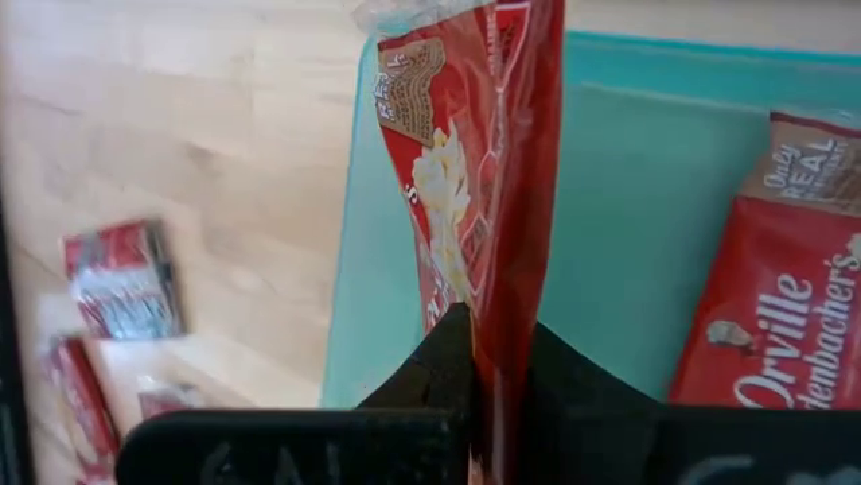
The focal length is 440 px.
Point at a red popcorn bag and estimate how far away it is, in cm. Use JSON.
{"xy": [117, 264], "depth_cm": 37.6}
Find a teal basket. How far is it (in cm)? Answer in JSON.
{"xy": [670, 101], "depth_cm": 17.0}
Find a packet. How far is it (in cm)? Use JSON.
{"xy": [772, 350], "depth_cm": 15.4}
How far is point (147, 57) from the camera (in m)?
0.330
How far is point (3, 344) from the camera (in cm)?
54.9
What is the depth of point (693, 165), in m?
0.170
